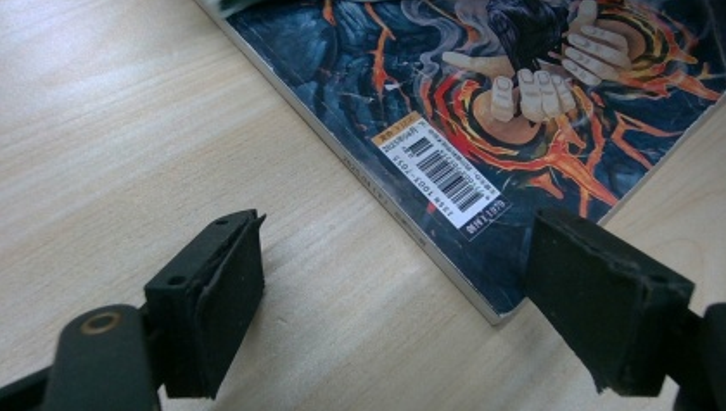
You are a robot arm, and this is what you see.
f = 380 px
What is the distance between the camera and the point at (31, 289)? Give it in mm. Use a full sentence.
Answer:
Seen from the camera, the point at (31, 289) lies at a depth of 99mm.
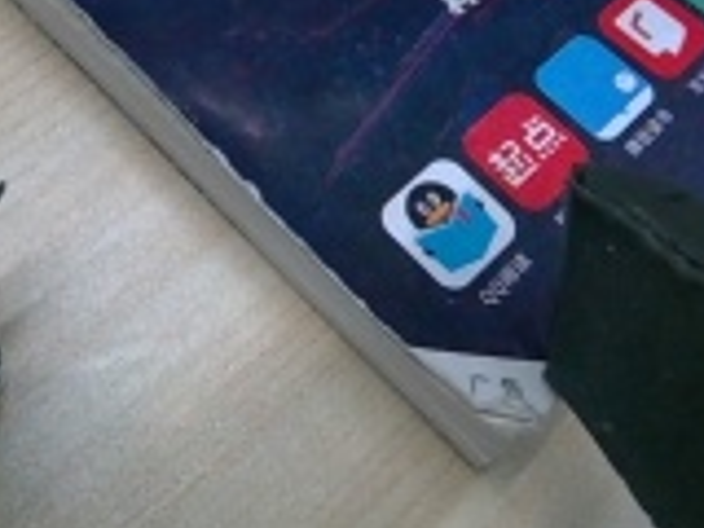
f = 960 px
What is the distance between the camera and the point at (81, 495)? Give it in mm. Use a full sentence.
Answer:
Seen from the camera, the point at (81, 495) lies at a depth of 104mm.
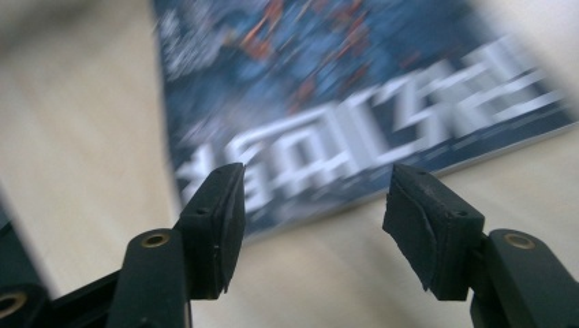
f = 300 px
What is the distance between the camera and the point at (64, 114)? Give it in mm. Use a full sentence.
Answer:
Seen from the camera, the point at (64, 114) lies at a depth of 207mm.
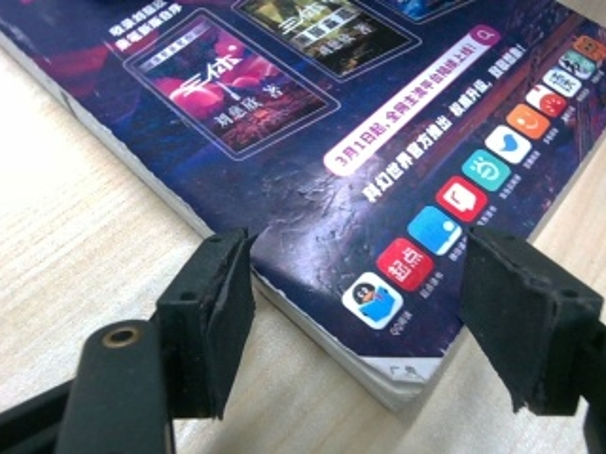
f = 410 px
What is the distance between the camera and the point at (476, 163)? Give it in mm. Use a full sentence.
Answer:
Seen from the camera, the point at (476, 163) lies at a depth of 123mm.
